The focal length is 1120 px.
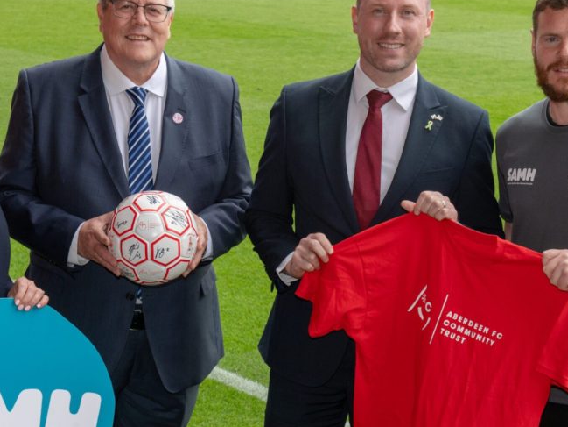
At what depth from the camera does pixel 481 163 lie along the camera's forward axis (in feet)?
13.2

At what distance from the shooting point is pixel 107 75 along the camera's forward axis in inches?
170

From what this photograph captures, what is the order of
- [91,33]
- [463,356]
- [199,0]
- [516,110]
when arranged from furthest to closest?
[199,0] → [91,33] → [516,110] → [463,356]

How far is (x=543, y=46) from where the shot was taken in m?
3.86

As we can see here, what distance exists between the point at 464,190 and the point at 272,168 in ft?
2.29

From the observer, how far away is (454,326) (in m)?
3.79

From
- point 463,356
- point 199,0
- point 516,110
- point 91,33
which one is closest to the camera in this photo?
point 463,356

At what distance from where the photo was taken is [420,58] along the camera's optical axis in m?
16.8

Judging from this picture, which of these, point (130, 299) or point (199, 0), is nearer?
point (130, 299)

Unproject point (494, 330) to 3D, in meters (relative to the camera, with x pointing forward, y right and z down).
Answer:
(3.75, 0.70, 0.39)

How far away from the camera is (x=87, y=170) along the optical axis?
165 inches

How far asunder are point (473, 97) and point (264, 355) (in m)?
10.2

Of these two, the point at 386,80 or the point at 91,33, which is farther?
the point at 91,33

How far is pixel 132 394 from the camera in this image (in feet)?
14.5

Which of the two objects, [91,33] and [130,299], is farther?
[91,33]

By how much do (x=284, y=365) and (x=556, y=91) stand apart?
4.51ft

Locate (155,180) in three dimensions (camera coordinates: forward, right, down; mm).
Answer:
(4228, -486, -126)

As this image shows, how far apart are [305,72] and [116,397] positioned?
11.3m

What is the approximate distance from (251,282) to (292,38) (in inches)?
445

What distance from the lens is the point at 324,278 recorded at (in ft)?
12.8

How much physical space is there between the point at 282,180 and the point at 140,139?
22.6 inches

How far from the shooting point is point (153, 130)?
14.2ft

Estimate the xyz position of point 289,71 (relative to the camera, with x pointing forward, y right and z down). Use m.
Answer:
(15.37, 0.07, -1.94)
